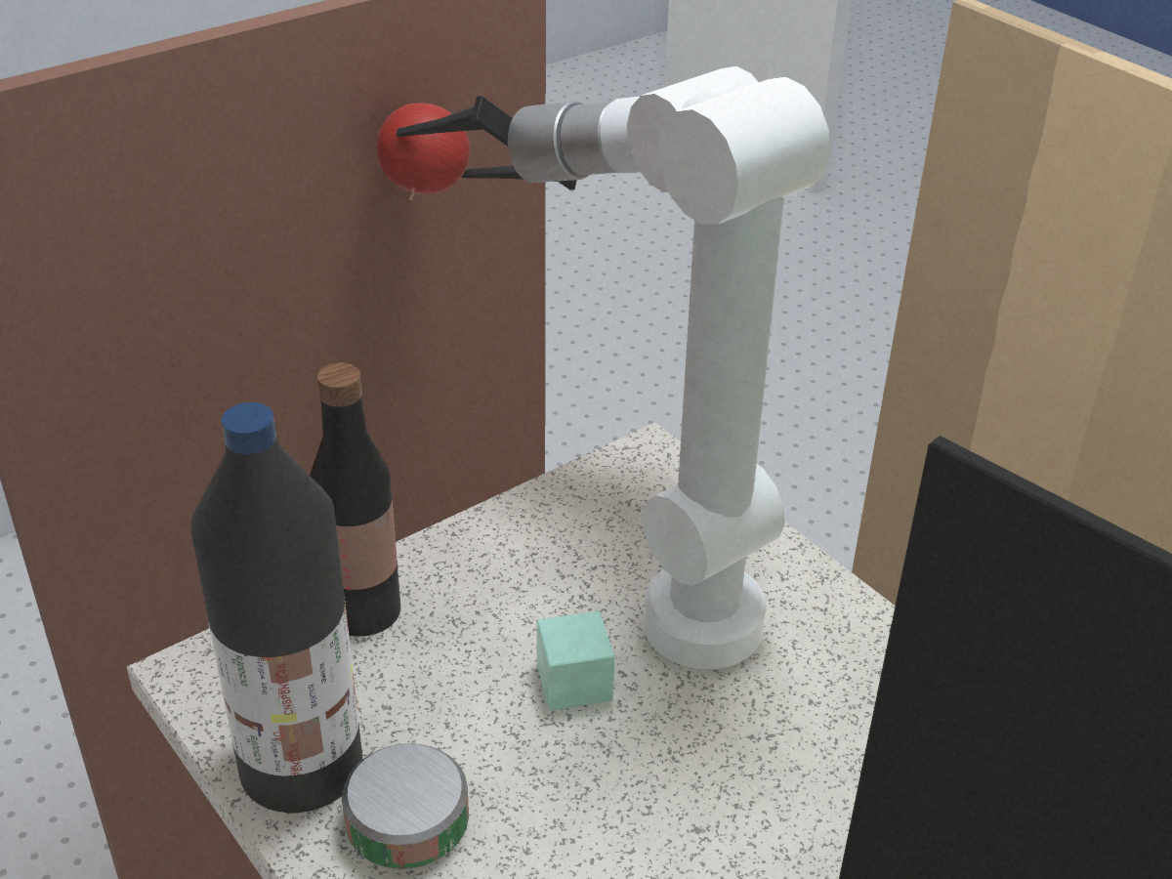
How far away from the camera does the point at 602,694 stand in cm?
109.1

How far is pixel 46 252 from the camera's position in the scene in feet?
3.652

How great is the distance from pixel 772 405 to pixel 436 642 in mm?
1595

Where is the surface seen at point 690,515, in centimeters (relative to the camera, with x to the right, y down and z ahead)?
(7.5, 5.4, 104.3)

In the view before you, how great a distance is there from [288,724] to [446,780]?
0.381 feet

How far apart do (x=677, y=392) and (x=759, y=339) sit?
5.636 feet

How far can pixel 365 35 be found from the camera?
3.909ft

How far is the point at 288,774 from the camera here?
986 mm

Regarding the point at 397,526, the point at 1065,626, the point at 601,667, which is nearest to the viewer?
the point at 1065,626

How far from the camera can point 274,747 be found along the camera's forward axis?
38.19 inches

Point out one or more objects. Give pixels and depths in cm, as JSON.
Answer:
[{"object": "can", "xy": [405, 806], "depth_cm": 97.5}]

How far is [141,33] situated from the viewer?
312.4 cm

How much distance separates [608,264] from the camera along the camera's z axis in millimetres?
3040

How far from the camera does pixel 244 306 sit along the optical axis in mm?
1253

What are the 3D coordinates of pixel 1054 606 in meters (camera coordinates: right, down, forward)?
(0.183, 0.066, 0.570)

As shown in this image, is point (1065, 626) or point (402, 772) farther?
point (402, 772)

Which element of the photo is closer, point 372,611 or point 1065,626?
point 1065,626

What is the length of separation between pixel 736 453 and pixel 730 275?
5.73 inches
